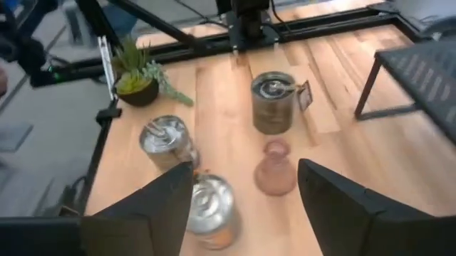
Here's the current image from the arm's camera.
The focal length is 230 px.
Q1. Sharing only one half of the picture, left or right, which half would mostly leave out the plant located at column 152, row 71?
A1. right

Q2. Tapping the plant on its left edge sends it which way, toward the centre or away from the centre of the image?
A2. toward the centre

